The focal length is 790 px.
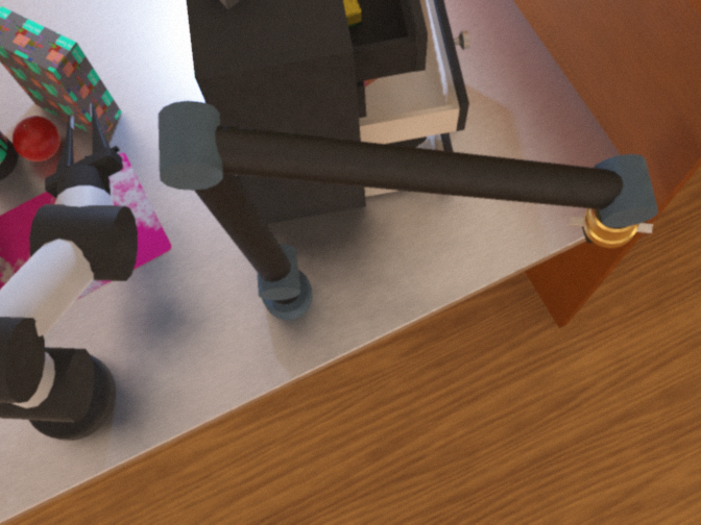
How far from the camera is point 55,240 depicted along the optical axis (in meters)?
1.026

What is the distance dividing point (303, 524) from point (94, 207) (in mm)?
1122

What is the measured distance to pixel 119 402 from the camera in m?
1.217

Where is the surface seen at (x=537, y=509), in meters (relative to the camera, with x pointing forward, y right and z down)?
(1.882, 0.441, 0.585)

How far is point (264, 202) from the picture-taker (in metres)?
1.221

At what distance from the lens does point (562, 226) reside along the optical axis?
1.275 meters

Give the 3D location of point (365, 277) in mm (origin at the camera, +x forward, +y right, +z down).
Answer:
(1263, 24, 24)

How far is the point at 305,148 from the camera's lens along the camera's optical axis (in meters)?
0.775

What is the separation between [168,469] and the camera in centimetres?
195.2

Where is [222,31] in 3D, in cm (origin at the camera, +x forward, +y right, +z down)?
(89.8, -14.7, -26.6)

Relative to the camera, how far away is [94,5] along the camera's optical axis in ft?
4.802

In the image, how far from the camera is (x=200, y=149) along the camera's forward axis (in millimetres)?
727

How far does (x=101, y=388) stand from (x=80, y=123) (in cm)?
47.1

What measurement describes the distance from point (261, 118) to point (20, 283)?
0.368m

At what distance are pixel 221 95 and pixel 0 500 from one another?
0.727m

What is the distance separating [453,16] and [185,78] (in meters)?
0.492

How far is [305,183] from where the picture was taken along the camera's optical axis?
46.53 inches
